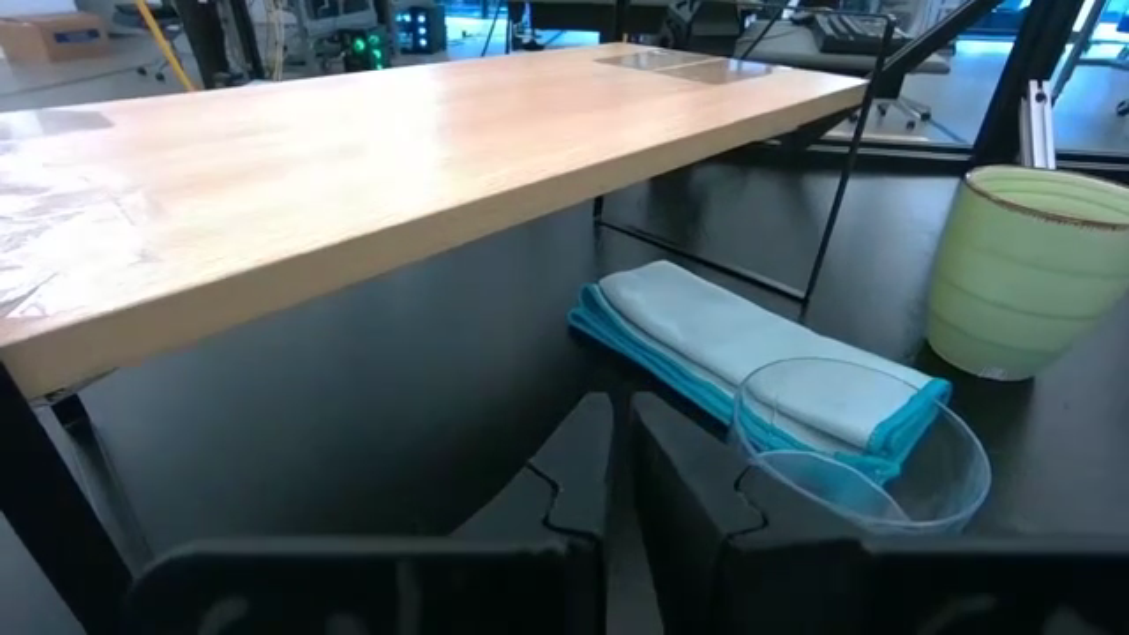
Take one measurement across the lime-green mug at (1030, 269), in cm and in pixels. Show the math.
Physical size ≈ 12.3 cm
Edges: (1019, 378), (1041, 169)
Size in pixels = √((1041 - 1019)² + (378 - 169)²) = 210 px
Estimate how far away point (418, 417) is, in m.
0.299
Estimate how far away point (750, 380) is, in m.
0.295
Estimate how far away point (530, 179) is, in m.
0.174
